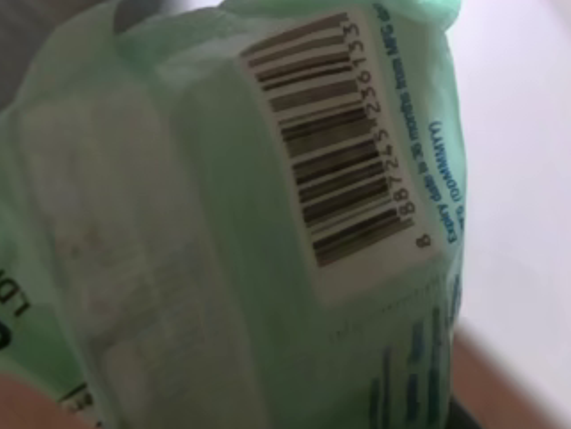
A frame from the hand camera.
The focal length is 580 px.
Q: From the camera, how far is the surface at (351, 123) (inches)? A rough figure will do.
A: 3
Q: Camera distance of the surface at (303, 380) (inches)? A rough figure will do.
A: 3
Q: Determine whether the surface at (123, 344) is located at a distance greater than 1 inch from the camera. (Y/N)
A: Y
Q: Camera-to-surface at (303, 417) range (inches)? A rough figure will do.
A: 3
